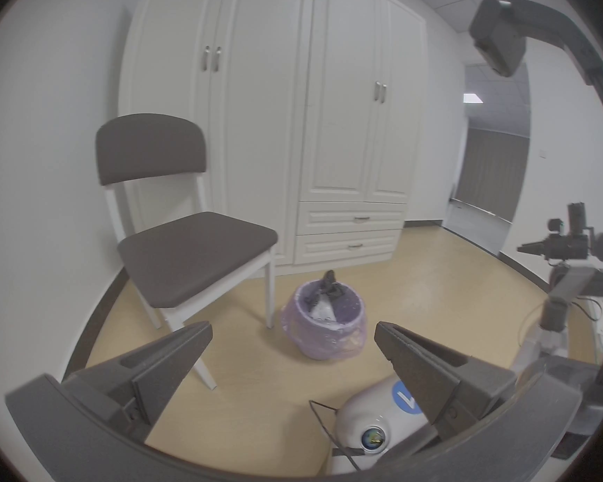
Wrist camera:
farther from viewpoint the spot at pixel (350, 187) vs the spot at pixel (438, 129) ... the spot at pixel (438, 129)
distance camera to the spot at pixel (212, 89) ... 20.4 inches
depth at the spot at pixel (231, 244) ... 17.5 inches
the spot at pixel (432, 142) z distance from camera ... 63.4 inches
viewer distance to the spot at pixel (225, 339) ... 24.8 inches
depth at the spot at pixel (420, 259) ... 54.3 inches
